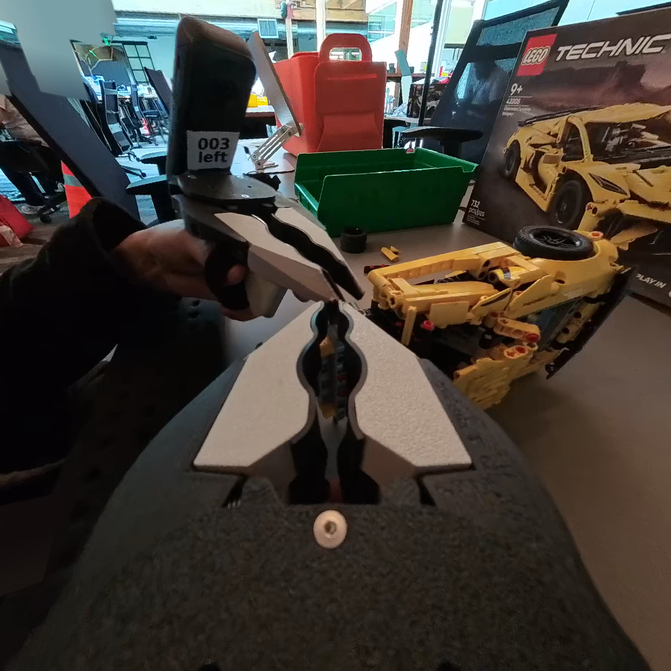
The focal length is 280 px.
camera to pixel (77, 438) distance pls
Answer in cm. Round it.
19 centimetres
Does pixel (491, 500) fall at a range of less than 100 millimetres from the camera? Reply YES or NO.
YES
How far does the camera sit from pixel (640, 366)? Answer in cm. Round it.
27 centimetres
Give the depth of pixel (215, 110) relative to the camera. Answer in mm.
188 millimetres
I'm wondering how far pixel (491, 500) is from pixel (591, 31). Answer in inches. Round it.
22 inches
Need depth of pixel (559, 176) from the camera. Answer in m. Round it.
0.40 metres
